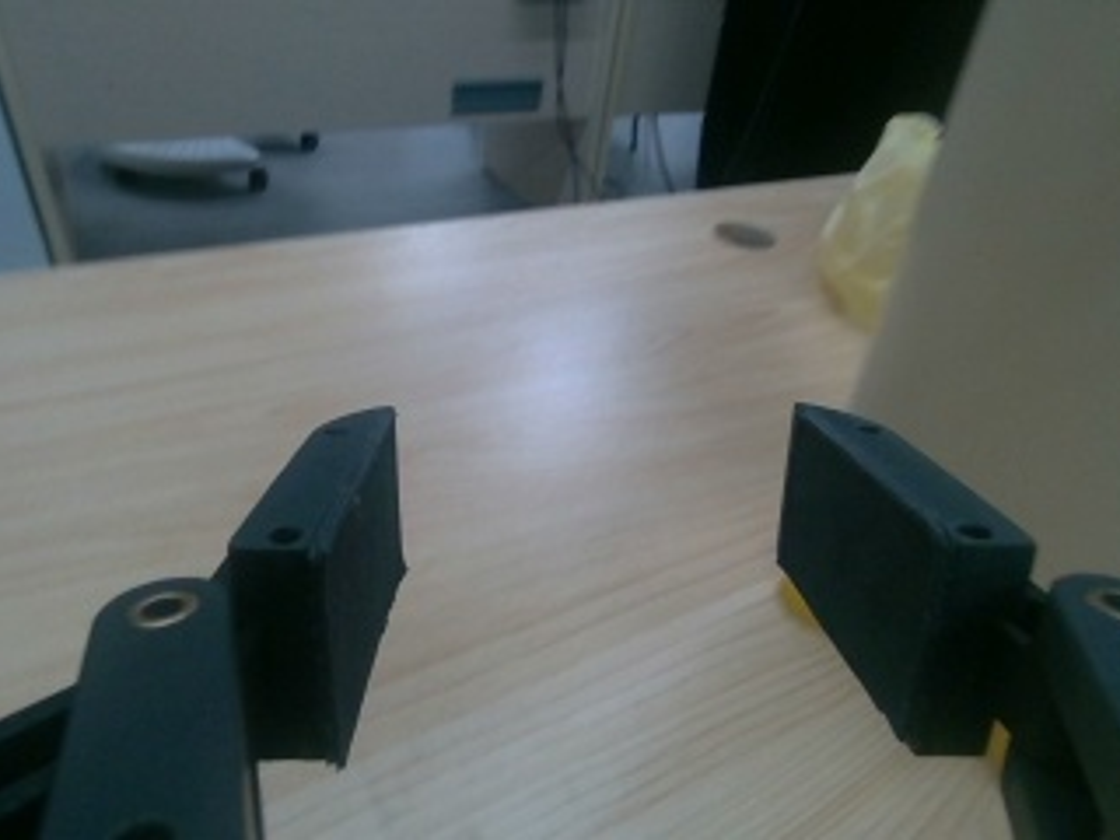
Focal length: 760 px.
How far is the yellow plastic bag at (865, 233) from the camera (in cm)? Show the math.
Actual size ≈ 13.8 cm
Edges: (840, 305), (908, 117)
Apparent size = √((908 - 840)² + (305 - 117)²) = 200 px
Depth = focal length × actual size / apparent size = 760 × 13.8 / 200 = 52.4 cm
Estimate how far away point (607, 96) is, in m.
1.674
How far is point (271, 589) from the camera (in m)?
0.069
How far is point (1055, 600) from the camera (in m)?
0.067
